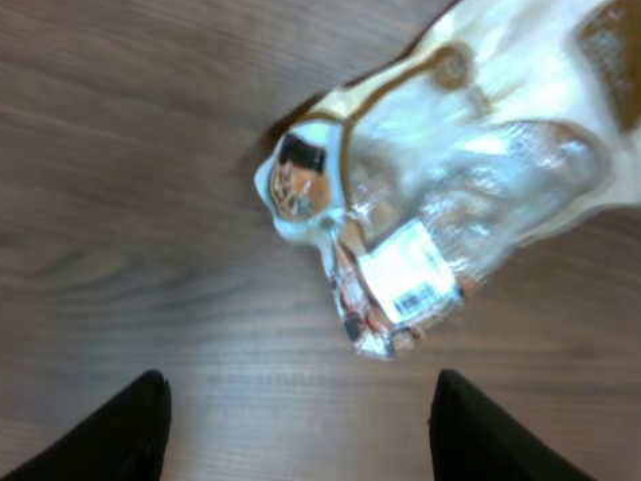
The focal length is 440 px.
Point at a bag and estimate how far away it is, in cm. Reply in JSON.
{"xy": [524, 126], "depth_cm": 20.9}
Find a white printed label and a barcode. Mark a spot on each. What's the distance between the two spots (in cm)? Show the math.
White printed label: at (407, 274), depth ≈ 21.4 cm
Barcode: at (410, 304), depth ≈ 21.8 cm
Offset in the image plane ≈ 1.5 cm
Depth offset = 21.8 − 21.4 = 0.4 cm
Straight-line distance = √(offset in the image plane² + depth offset²) = √(1.5² + 0.4²) = 1.6 cm
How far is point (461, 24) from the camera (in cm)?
20.5
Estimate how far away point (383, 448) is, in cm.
28.4
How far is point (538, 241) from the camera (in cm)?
24.8
